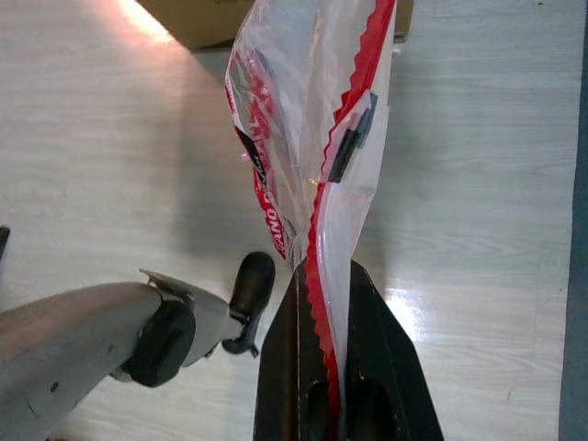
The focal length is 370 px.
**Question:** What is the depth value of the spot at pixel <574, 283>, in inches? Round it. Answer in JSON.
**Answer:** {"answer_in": 23}

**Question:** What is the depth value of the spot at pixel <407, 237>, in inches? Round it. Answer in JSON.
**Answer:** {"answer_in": 25}

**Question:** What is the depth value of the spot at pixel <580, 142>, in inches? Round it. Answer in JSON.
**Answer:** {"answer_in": 23}

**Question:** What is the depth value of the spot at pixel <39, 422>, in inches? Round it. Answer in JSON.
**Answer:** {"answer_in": 9}

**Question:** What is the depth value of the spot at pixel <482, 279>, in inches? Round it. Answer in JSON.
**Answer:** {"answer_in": 24}

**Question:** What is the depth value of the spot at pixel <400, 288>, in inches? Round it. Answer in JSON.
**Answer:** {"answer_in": 25}

